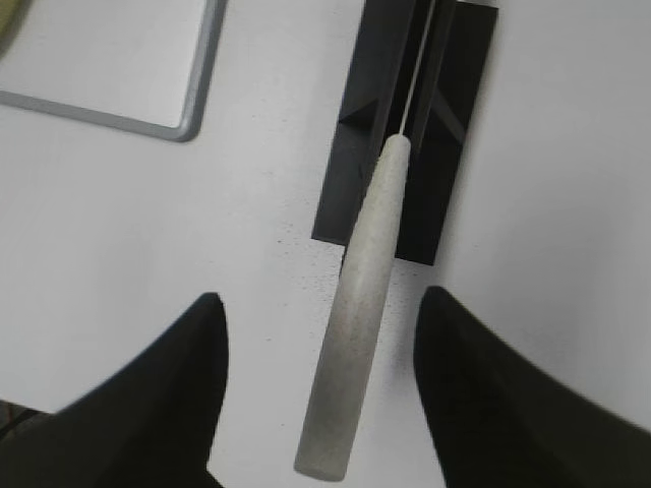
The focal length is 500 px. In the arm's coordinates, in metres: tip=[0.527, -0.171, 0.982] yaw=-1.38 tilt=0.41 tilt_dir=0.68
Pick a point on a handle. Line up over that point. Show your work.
Handle: at (360, 297)
Where the gripper would land: (349, 289)
Gap right in the picture ~ 0.005 m
Gap up in the picture ~ -0.003 m
Picture right, in the arm's axes = (cos(yaw), sin(yaw)) = (cos(-1.38), sin(-1.38)) = (0.190, -0.982)
Picture up, in the arm's axes = (-sin(yaw), cos(yaw)) = (0.982, 0.190)
Move = gap right * picture right + gap up * picture up = 0.005 * (0.190, -0.982) + (-0.003) * (0.982, 0.190) = (-0.002, -0.005) m
Goal = tip + move = (0.527, -0.171) + (-0.002, -0.005) = (0.525, -0.176) m
Length of the move = sqrt((-0.002)**2 + (-0.005)**2) = 0.005 m
Lined up already (within 0.02 m)? 0.005 < 0.02, so yes
